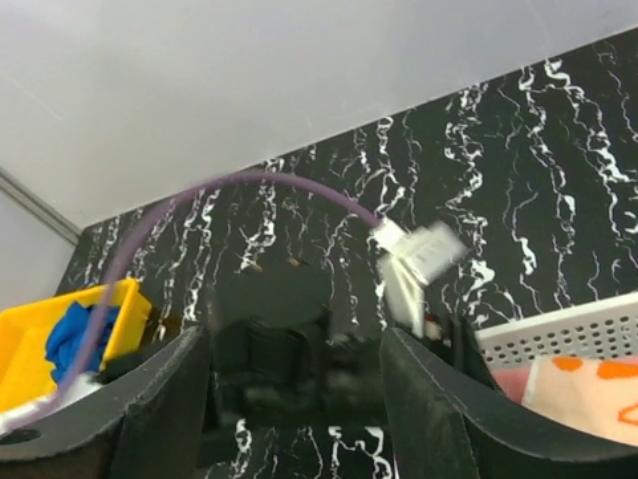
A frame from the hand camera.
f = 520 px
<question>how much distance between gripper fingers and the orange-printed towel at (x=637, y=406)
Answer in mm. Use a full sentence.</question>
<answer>Measured at the fingertips, my distance to the orange-printed towel at (x=637, y=406) is 311 mm.</answer>
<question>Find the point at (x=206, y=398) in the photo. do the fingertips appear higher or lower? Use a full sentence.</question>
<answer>The fingertips are higher in the photo.</answer>
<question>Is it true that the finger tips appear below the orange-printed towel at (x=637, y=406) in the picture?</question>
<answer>No.</answer>
